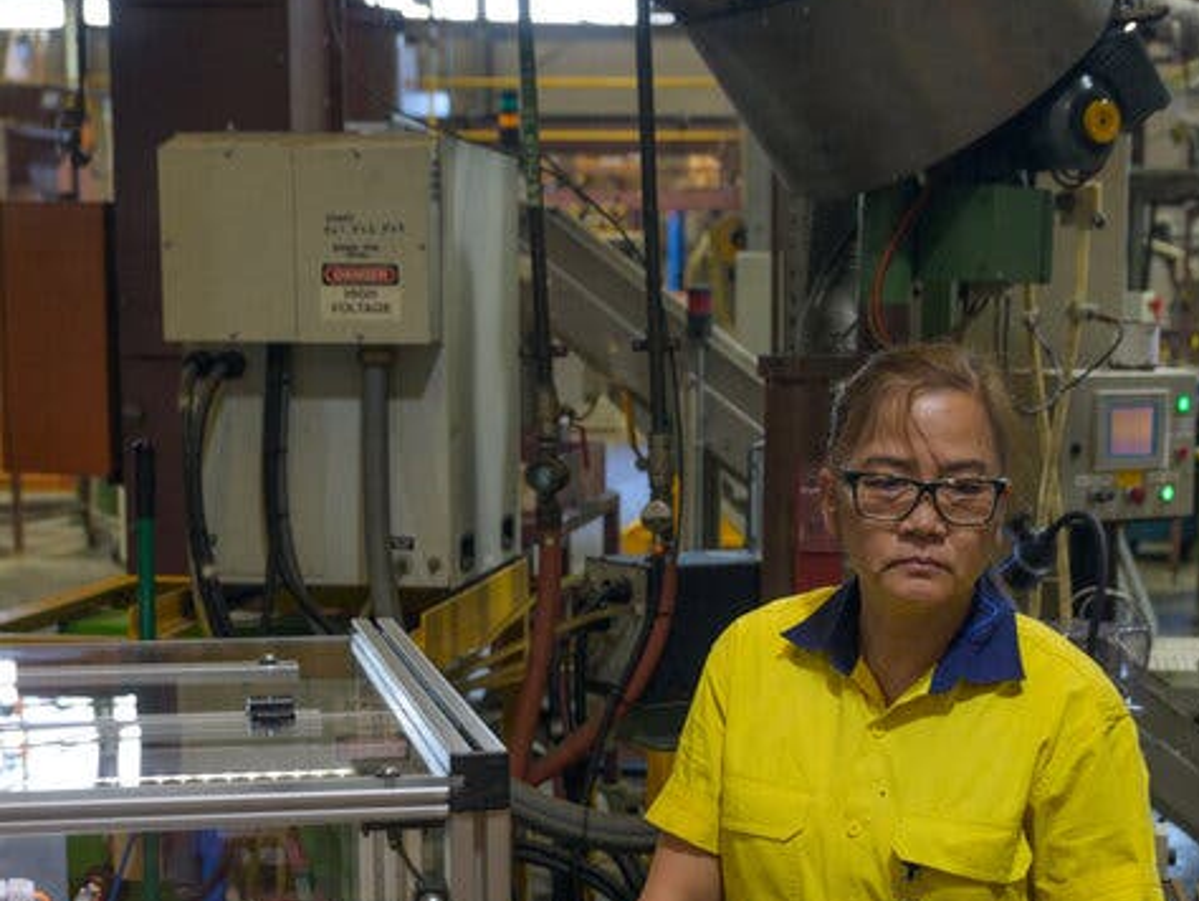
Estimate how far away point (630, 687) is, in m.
3.934
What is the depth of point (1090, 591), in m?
3.744
